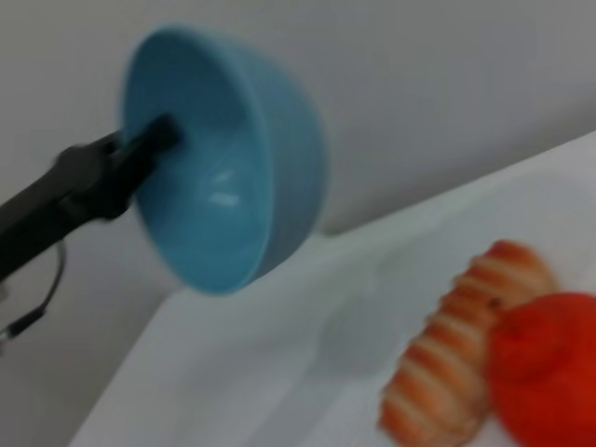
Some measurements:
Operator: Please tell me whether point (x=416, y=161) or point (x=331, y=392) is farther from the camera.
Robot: point (x=416, y=161)
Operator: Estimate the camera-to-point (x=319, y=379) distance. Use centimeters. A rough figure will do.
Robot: roughly 46 centimetres
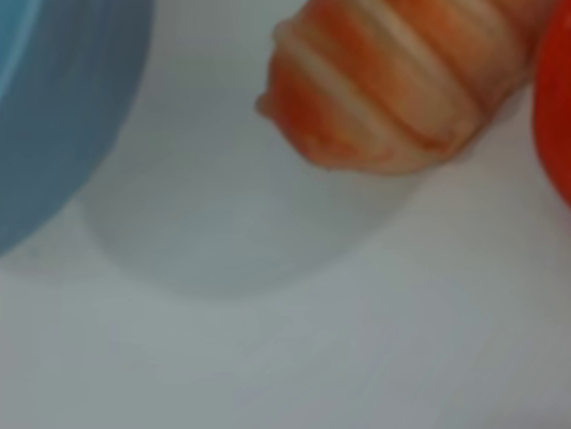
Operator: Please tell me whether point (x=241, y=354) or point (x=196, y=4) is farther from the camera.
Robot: point (x=196, y=4)
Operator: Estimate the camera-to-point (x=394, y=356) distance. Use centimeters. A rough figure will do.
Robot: roughly 28 centimetres
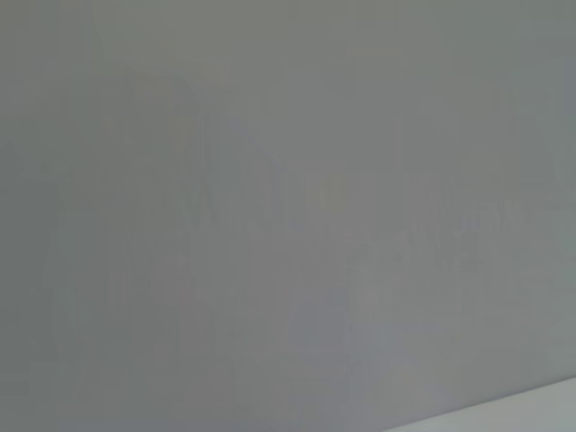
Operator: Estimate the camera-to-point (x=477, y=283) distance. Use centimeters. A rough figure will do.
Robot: roughly 41 centimetres
